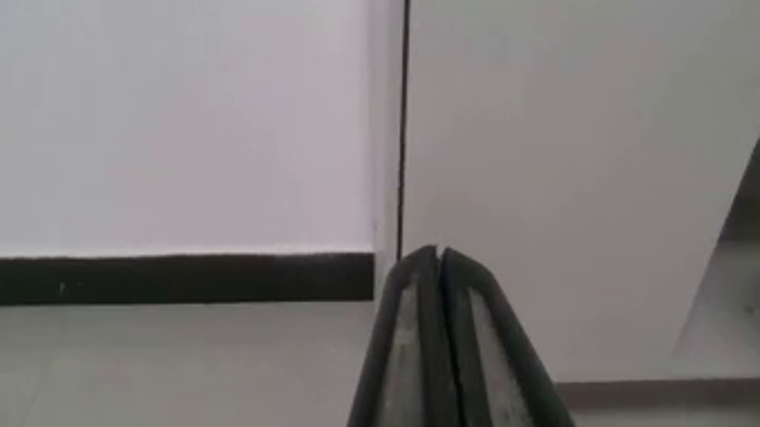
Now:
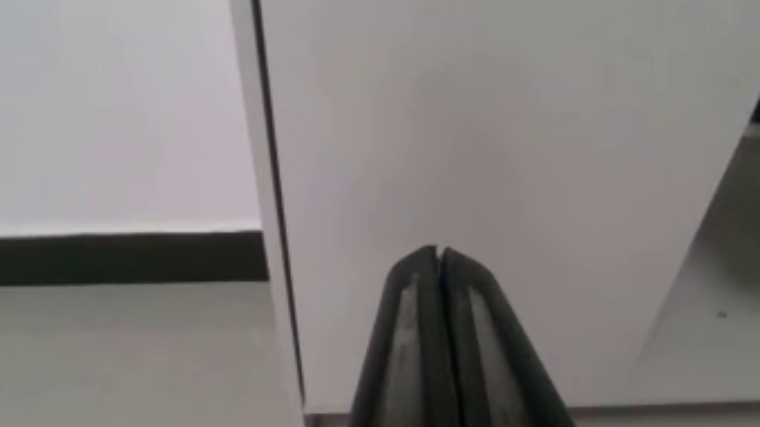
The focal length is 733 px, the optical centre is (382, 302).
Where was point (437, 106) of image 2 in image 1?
[540, 105]
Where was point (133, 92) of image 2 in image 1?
[244, 128]
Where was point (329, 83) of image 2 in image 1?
[463, 86]
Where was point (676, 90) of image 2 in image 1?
[721, 92]
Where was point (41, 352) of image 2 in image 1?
[143, 357]
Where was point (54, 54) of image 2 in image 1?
[184, 95]
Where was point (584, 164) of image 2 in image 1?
[649, 153]
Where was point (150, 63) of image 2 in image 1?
[262, 103]
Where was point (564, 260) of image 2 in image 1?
[629, 238]
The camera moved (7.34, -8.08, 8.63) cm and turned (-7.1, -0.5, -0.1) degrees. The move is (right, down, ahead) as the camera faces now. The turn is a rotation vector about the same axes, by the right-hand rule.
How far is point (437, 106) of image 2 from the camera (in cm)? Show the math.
In image 1: (540, 105)
Lens distortion: small
Corrected for the turn = (540, 105) rotated by (7.1, 0.5, 0.1) degrees = (554, 4)
Disparity in x = 554 - 437 = 117 px
Pixels from centre = 554 - 382 = 172 px
Depth = (focal length * move right - pixels from centre * move ahead) / disparity = (733 * 7.34 - 172 * 8.63) / 117 = (5380.22 - 1484.36) / 117 = 3895.86 / 117 = 33.3 cm
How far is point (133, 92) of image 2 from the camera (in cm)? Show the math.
In image 1: (244, 128)
Lens distortion: small
Corrected for the turn = (244, 128) rotated by (7.1, 0.5, 0.1) degrees = (246, 29)
Disparity in x = 246 - 133 = 113 px
Pixels from centre = 246 - 382 = -136 px
Depth = (focal length * move right - pixels from centre * move ahead) / disparity = (733 * 7.34 - (-136) * 8.63) / 113 = (5380.22 - (-1173.68)) / 113 = 6553.9 / 113 = 58.0 cm
